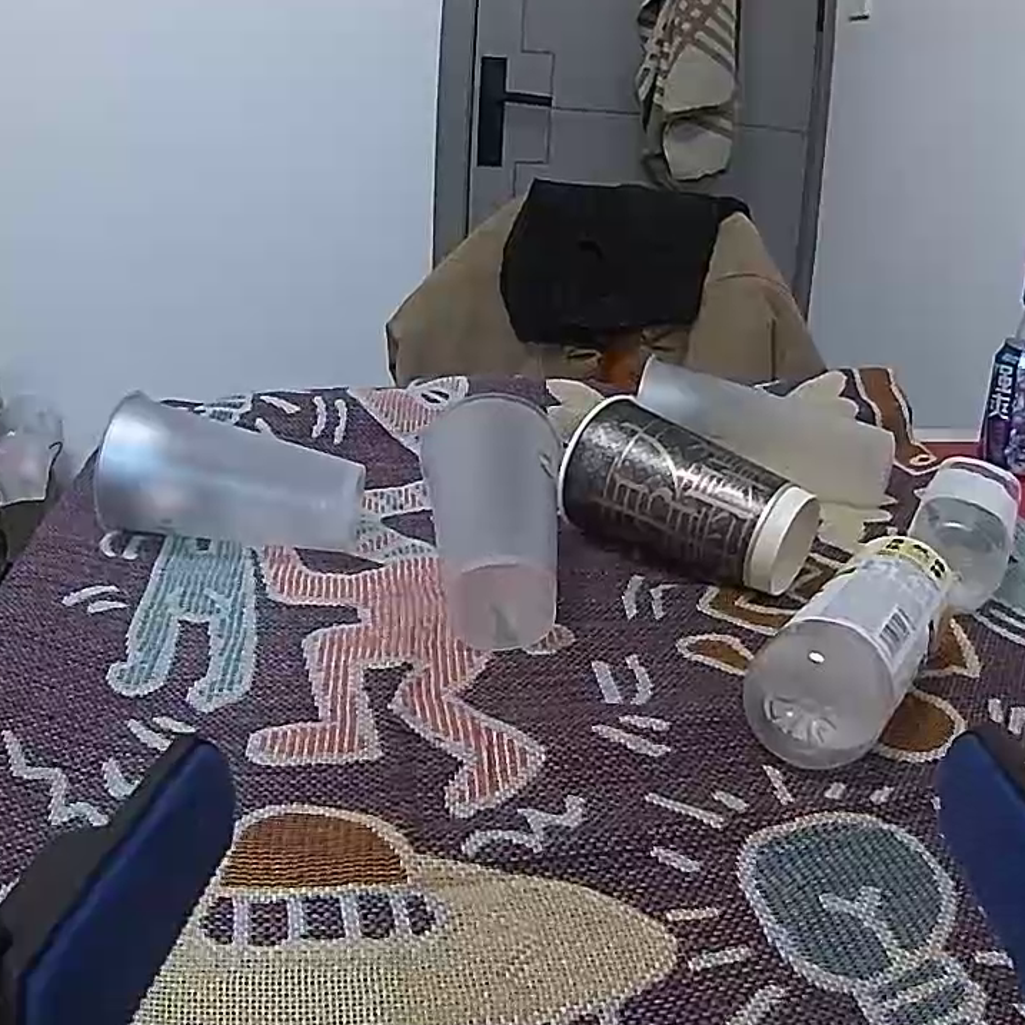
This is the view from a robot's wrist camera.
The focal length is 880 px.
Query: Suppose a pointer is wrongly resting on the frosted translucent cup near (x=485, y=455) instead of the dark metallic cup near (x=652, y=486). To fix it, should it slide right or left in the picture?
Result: right
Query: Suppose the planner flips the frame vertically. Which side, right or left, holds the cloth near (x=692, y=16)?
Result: right
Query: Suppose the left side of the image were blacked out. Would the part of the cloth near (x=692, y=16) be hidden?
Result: no
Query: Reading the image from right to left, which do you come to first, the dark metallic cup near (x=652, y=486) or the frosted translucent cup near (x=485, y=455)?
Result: the dark metallic cup
